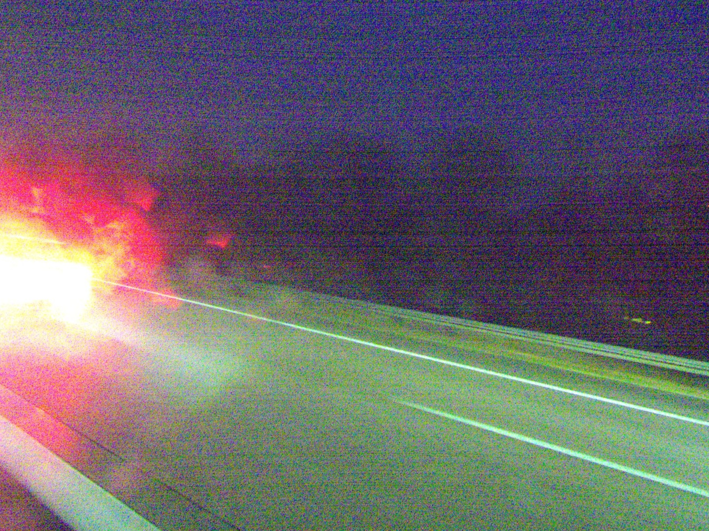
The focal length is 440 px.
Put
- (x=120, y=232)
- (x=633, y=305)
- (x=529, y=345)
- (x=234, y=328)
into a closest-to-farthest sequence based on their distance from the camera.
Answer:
(x=234, y=328), (x=529, y=345), (x=633, y=305), (x=120, y=232)

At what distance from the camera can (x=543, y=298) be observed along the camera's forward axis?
20462mm

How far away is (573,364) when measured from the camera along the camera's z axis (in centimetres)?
1077

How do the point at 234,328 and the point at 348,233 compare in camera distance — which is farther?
the point at 348,233

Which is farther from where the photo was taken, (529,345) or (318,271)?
(318,271)

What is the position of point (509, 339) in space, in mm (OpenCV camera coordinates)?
(5004, 2308, 13764)

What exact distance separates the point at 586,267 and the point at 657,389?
30.6ft

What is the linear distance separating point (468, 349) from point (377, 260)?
405 inches

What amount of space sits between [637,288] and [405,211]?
10442 millimetres

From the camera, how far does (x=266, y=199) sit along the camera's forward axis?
92.5 ft

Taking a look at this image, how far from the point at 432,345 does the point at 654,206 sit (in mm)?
9196

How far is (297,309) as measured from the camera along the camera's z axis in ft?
53.0

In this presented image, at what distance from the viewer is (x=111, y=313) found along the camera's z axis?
715 cm

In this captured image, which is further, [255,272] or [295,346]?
[255,272]

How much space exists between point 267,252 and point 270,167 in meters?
5.78

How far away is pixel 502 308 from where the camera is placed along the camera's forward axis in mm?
19167

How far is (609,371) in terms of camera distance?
10352 millimetres

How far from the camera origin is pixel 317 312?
15.9m

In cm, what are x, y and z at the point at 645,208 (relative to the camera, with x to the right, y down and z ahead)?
(1130, -213, 1632)

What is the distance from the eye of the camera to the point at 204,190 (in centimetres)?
3044

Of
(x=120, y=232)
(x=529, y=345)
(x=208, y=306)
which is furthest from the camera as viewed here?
(x=120, y=232)

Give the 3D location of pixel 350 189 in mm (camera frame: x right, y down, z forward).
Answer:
(-194, -4552, 27358)

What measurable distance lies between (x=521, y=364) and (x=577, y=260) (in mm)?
9394
